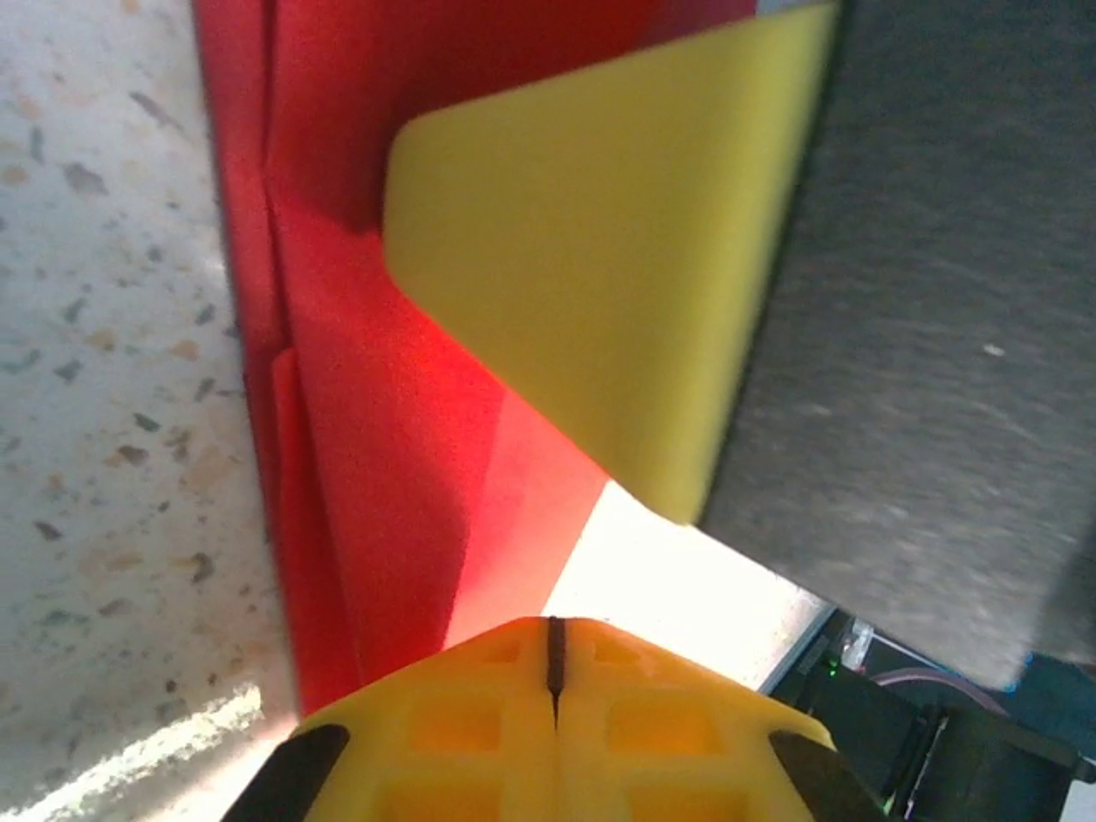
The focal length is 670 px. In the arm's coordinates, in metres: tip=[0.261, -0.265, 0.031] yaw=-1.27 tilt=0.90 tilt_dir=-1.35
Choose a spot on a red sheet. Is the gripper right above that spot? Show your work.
Red sheet: pixel (428, 504)
Spot straight below the gripper: (466, 594)
Error right in the image ≈ -0.005 m
Error up in the image ≈ 0.020 m
Image right, in the arm's axes = (cos(yaw), sin(yaw)) = (cos(-1.27), sin(-1.27)) = (0.296, -0.955)
Image up, in the arm's axes = (-sin(yaw), cos(yaw)) = (0.955, 0.296)
Move = error right · image right + error up · image up = -0.005 · (0.296, -0.955) + 0.020 · (0.955, 0.296) = (0.018, 0.011) m
New position = tip + move = (0.261, -0.265) + (0.018, 0.011) = (0.279, -0.254) m
Distance to move = √(0.018² + 0.011²) = 0.021 m
Lined up (within 0.02 m)? 0.021 ≥ 0.02, so no
